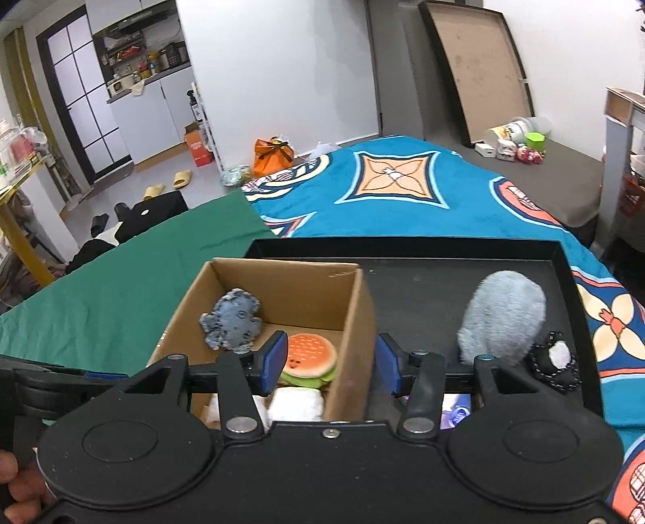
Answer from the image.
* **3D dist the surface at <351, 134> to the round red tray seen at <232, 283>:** not in this picture
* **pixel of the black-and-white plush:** <558, 364>
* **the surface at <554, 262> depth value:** 30cm
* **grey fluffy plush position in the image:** <504, 319>
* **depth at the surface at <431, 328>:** 28cm
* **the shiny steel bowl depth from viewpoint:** not in frame
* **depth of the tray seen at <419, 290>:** 32cm
